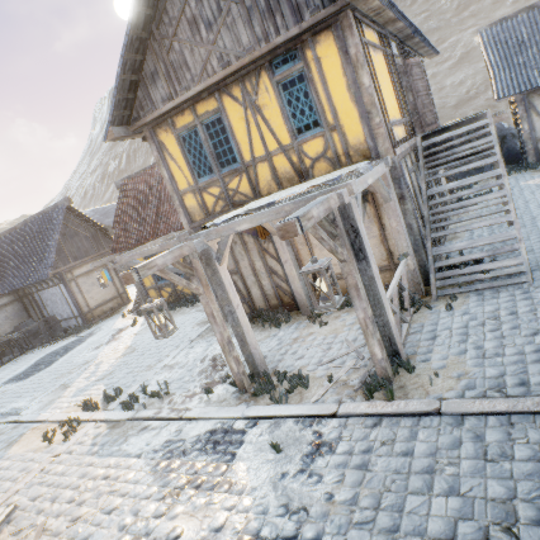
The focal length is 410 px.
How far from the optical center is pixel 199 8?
8.81m

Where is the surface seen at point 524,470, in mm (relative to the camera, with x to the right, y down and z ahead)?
(2489, 1970, 3983)

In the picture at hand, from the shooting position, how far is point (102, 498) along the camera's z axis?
6.06m

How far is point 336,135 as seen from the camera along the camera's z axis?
878cm

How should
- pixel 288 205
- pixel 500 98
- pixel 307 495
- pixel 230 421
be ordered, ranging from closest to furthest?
pixel 307 495, pixel 288 205, pixel 230 421, pixel 500 98

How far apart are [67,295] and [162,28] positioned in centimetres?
1443

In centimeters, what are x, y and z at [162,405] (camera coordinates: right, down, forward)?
(-223, 280, 837)

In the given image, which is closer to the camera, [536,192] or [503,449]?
[503,449]

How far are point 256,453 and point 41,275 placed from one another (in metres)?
16.8

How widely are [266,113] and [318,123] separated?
4.15 feet

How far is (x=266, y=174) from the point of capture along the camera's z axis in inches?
386

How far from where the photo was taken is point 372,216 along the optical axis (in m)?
9.11

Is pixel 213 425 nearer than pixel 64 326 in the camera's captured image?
Yes

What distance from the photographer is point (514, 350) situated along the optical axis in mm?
5845

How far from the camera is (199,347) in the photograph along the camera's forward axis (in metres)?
10.9

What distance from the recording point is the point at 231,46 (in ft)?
28.9

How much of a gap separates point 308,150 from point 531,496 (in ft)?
24.3

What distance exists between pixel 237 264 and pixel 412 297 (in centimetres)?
478

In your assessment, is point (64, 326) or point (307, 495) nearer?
point (307, 495)

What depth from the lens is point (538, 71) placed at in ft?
51.4

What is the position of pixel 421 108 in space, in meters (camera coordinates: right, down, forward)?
(4.65, -4.97, 12.57)

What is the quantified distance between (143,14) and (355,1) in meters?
4.77

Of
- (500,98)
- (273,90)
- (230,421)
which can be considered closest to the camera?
(230,421)
